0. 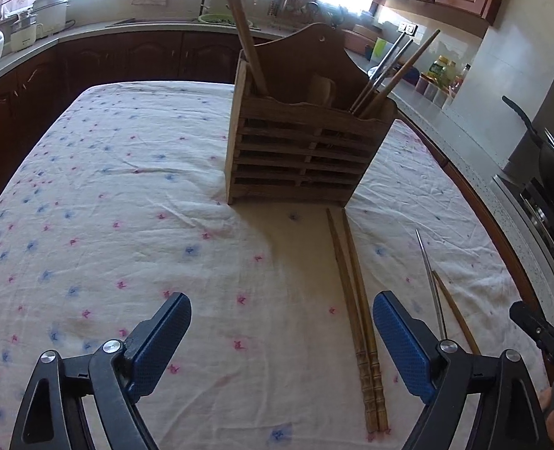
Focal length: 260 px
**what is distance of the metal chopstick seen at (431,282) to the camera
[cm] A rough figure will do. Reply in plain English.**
The depth is 25 centimetres.

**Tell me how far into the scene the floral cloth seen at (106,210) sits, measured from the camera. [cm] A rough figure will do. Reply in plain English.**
Roughly 21 centimetres.

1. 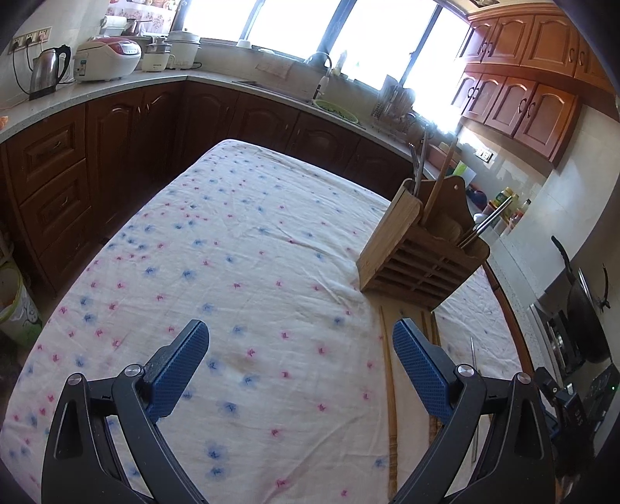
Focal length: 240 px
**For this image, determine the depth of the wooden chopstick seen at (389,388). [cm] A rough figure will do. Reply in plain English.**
I'd say 21 centimetres.

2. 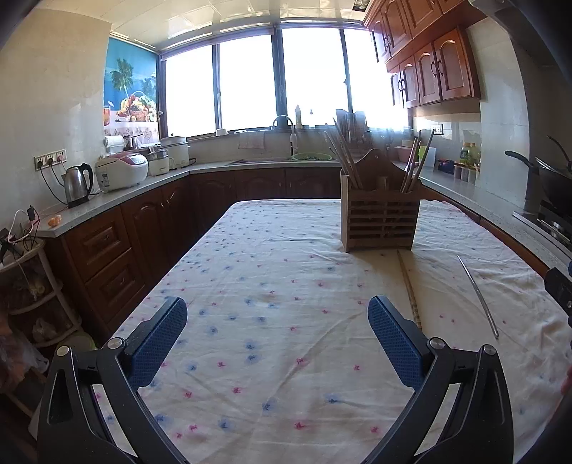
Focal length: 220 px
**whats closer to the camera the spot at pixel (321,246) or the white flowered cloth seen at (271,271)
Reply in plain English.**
Pretty sure it's the white flowered cloth seen at (271,271).

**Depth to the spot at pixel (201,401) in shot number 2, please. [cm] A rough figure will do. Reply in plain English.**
15 centimetres.

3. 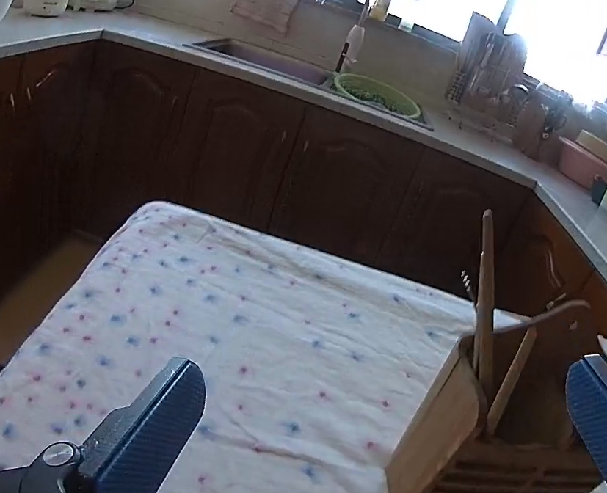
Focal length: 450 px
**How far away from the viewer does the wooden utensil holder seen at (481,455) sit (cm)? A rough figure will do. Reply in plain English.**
Somewhere near 23 centimetres.

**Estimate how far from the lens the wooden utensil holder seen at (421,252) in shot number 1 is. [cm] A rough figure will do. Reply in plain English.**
Roughly 26 centimetres.

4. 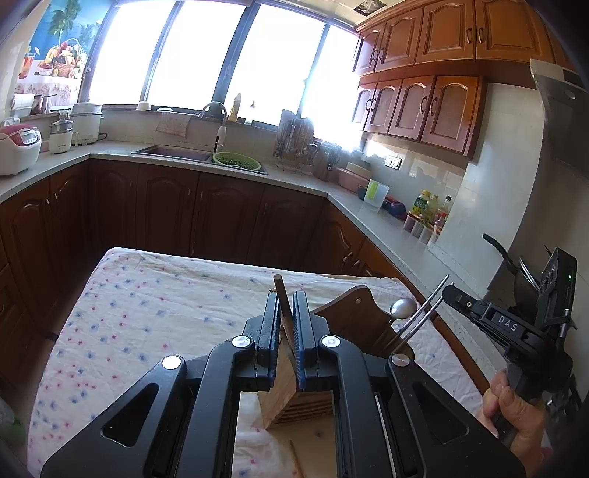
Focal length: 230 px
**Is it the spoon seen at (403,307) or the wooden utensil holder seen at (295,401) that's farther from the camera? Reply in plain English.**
The farther one is the spoon.

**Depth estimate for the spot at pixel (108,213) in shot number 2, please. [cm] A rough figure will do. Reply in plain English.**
The spot at pixel (108,213) in shot number 2 sits about 79 centimetres away.

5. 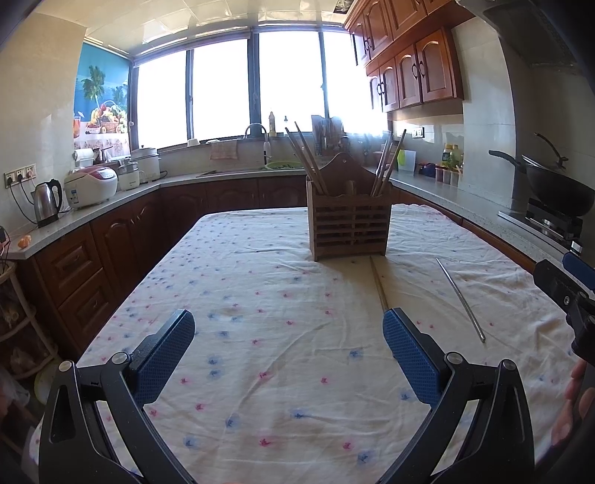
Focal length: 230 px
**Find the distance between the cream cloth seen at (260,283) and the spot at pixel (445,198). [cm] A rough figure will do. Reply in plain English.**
They're about 69 centimetres apart.

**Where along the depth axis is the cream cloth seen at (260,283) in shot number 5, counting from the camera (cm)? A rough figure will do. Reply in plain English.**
Somewhere near 34 centimetres.

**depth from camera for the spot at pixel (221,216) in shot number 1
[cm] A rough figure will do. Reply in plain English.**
31 centimetres or so.

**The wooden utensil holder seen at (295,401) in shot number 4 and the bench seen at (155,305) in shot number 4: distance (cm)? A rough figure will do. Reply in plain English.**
Roughly 28 centimetres.

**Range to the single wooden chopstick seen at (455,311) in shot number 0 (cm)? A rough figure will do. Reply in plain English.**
It's about 23 centimetres away.

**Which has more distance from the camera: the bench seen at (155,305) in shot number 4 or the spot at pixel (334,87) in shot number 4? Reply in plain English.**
My answer is the spot at pixel (334,87) in shot number 4.

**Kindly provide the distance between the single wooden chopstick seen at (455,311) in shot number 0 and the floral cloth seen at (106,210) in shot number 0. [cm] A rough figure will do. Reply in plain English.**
Approximately 39 centimetres.

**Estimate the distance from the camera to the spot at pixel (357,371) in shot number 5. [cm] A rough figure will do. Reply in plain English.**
Approximately 19 centimetres.

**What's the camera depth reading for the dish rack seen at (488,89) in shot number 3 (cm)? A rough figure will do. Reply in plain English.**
144 centimetres from the camera.

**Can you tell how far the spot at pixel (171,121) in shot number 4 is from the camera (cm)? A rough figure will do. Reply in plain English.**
Roughly 134 centimetres.

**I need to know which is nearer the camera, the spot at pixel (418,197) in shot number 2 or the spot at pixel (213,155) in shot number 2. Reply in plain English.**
The spot at pixel (418,197) in shot number 2 is closer to the camera.

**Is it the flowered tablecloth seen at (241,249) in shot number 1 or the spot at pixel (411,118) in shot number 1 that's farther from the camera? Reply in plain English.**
The spot at pixel (411,118) in shot number 1 is further away.

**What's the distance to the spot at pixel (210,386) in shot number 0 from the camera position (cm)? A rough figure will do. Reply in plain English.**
Estimated at 14 centimetres.

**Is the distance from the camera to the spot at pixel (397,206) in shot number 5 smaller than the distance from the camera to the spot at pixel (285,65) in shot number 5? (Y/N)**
Y

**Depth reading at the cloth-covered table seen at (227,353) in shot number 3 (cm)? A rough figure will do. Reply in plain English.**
39 centimetres from the camera.

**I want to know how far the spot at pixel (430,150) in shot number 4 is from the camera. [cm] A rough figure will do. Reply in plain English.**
Maybe 97 centimetres.

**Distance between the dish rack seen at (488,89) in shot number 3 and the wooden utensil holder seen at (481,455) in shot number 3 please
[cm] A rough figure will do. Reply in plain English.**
Roughly 149 centimetres in a straight line.

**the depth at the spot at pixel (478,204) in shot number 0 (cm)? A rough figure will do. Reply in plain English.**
Roughly 41 centimetres.

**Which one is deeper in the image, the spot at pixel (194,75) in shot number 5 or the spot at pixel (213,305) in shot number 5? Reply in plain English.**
The spot at pixel (194,75) in shot number 5, I'd say.

